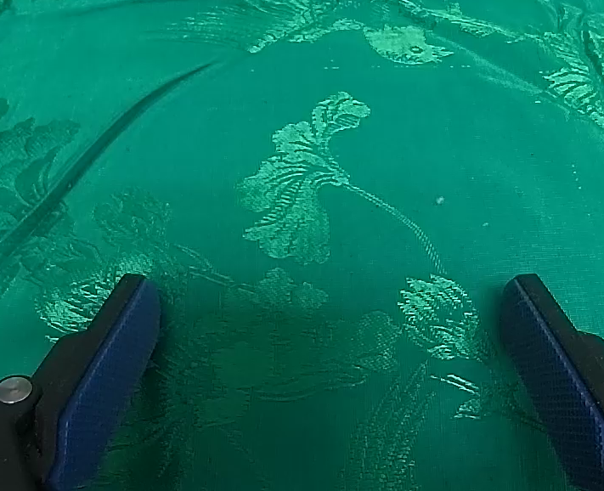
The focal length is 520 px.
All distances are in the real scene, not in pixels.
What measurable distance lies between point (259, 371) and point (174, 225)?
0.044m

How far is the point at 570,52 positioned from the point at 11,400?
0.186 metres

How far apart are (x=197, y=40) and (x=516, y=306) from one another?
0.131 m

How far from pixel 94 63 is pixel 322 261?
10.8cm

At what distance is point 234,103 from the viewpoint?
0.152m

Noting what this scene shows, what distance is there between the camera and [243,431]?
0.363 feet

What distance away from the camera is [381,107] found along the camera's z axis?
0.148 metres

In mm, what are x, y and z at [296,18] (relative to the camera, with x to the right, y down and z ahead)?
(-2, -78, 169)

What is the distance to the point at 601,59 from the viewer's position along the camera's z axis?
0.502 feet

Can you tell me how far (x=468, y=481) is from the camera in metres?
0.102

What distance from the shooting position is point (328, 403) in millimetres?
113

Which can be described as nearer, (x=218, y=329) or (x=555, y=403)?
(x=555, y=403)

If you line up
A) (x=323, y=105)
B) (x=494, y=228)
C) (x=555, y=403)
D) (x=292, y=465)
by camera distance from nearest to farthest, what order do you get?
(x=555, y=403) → (x=292, y=465) → (x=494, y=228) → (x=323, y=105)

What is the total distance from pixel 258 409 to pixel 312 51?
0.111 metres

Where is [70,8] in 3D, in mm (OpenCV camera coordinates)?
(-96, -92, 182)

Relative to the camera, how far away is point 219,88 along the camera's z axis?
0.509 feet

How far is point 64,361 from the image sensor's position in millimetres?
85

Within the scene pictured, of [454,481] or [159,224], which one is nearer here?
[454,481]

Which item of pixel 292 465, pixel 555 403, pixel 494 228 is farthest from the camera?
pixel 494 228

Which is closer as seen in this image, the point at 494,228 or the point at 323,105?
the point at 494,228

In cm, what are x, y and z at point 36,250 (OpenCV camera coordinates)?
(-7.3, 0.4, 13.3)

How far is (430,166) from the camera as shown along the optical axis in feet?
0.453
